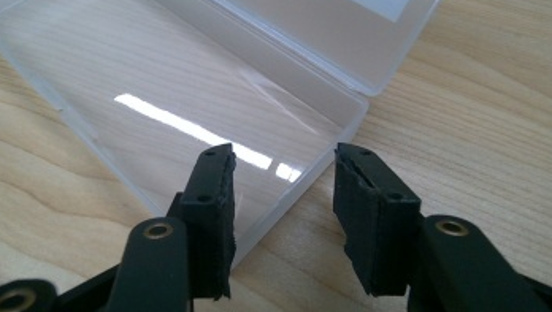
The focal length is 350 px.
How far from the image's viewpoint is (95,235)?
0.111 metres

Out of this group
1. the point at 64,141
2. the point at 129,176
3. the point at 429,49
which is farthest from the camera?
the point at 429,49

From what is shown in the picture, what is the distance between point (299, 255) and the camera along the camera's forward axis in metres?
0.109

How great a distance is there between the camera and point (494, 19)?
15.7 centimetres

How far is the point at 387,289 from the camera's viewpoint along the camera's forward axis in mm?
74

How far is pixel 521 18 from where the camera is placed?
15.8 centimetres

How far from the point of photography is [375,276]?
0.241 feet

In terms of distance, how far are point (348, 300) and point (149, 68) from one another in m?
0.110

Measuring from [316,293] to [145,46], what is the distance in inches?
4.65

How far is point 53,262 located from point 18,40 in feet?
0.360

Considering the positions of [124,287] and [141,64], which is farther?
[141,64]

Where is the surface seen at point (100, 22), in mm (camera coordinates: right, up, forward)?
(-82, 62, 154)

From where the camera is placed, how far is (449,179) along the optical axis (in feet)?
0.400

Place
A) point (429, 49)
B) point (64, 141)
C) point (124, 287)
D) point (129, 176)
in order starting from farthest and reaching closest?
point (429, 49) > point (64, 141) > point (129, 176) > point (124, 287)

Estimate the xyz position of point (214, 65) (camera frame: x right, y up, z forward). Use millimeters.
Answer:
(-24, 36, 135)

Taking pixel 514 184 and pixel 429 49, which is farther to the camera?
pixel 429 49

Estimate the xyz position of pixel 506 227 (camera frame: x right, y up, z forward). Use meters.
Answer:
(0.074, -0.023, 0.115)

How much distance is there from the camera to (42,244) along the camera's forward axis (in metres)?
0.109

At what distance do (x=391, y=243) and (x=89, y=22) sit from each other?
159 mm

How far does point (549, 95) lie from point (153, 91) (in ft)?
0.500

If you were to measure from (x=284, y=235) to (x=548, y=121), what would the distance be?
4.25 inches

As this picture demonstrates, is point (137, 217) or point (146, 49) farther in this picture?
point (146, 49)

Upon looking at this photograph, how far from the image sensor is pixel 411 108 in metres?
0.135
